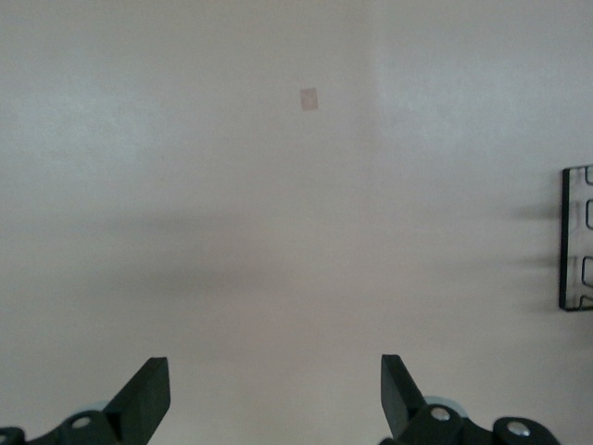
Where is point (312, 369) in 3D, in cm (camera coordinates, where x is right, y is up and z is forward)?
(2.2, -23.7, 59.3)

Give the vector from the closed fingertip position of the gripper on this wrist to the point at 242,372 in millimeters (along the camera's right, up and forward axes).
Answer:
(-85, -181, 433)

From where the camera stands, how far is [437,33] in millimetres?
494

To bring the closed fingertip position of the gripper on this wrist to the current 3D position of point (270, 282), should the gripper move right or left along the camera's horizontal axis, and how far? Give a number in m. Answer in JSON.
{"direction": "left", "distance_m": 0.036}

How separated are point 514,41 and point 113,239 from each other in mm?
656

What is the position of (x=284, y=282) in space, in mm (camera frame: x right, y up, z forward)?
(-23, -88, 567)

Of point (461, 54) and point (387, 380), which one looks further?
point (461, 54)

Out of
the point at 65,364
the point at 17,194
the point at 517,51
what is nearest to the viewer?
the point at 517,51

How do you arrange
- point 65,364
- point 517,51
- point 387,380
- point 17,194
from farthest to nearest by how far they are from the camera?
1. point 65,364
2. point 17,194
3. point 517,51
4. point 387,380

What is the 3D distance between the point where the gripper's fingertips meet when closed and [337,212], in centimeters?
39.5

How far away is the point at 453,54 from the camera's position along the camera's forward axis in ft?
1.635

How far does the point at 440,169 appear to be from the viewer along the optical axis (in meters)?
0.528

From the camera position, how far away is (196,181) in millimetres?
541

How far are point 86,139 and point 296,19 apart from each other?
1.162 feet

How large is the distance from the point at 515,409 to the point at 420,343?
204 millimetres

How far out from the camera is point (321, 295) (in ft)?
1.867

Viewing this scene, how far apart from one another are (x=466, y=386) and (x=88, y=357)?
2.081 feet

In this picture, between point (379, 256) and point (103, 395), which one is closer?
point (379, 256)

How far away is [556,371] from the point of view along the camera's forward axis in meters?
0.582

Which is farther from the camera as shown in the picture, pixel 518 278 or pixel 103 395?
pixel 103 395

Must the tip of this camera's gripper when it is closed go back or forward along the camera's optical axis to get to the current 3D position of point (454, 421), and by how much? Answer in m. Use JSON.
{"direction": "back", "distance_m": 0.064}

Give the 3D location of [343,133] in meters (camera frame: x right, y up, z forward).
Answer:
(0.064, 0.136, 0.522)

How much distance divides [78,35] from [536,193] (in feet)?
2.314

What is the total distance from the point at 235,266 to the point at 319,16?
383 mm

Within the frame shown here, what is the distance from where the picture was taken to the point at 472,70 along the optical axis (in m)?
0.502

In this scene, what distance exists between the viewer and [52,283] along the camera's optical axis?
578mm

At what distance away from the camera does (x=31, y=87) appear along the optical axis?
0.522 meters
